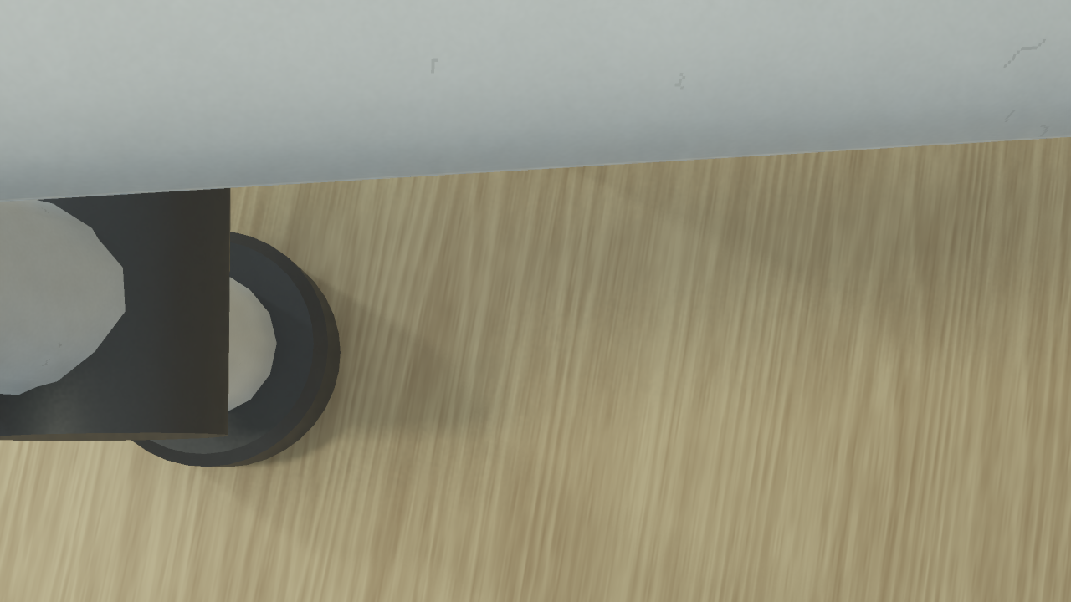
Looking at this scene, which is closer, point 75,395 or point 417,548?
point 75,395

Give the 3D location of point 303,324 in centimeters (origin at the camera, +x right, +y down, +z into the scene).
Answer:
(-7.5, 0.8, 42.0)

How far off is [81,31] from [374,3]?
3.1cm

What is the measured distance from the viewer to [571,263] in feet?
1.501

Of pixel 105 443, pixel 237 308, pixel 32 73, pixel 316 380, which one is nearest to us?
pixel 32 73

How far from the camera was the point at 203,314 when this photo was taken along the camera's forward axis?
0.311 meters

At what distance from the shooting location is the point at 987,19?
6.21 inches

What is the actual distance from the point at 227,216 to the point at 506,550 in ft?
0.568

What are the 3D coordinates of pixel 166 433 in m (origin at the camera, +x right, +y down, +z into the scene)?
(-0.086, 0.031, 0.303)

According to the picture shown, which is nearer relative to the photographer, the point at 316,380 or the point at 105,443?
the point at 316,380

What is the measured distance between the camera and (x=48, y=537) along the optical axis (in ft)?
1.461

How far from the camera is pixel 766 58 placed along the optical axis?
0.154 metres

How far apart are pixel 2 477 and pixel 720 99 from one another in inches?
14.42

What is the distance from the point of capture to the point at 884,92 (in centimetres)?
16.1

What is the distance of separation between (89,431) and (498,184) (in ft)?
0.666

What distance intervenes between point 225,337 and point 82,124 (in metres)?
0.185

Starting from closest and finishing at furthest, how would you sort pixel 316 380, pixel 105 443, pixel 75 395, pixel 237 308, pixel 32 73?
pixel 32 73
pixel 75 395
pixel 237 308
pixel 316 380
pixel 105 443

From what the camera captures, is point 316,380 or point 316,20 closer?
point 316,20

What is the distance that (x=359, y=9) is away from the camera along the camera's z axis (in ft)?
0.463

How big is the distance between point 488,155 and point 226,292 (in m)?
0.180

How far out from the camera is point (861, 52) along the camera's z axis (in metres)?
0.156

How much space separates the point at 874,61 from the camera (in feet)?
0.517

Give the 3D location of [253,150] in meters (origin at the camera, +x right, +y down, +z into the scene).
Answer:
(-0.032, -0.017, 0.148)
